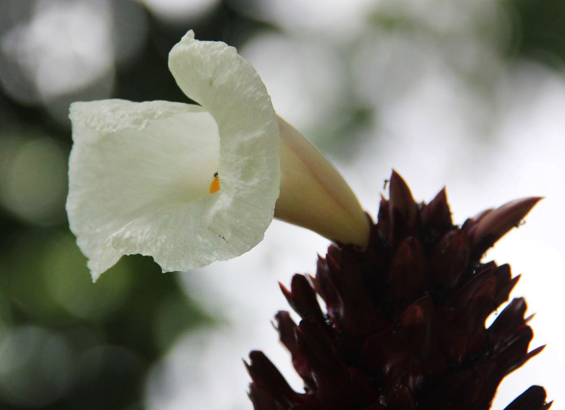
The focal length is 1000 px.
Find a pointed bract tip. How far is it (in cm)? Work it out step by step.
Pixel: (502, 221)
Opposite edges: (472, 241), (540, 196)
Size in pixels = sqrt((540 - 472)^2 + (241 - 196)^2) = 82 px
Physical size: about 2.0 cm
Depth = focal length * physical size / size in pixels = 1000 * 2.0 / 82 = 24.4 cm
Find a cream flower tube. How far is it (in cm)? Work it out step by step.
Pixel: (182, 164)
Opposite edges: (69, 175), (331, 166)
Size in pixels = sqrt((331 - 69)^2 + (175 - 166)^2) = 262 px
Physical size: about 5.9 cm
Depth = focal length * physical size / size in pixels = 1000 * 5.9 / 262 = 22.5 cm
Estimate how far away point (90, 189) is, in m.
0.240
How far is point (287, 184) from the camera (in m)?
0.227
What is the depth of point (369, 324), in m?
0.228
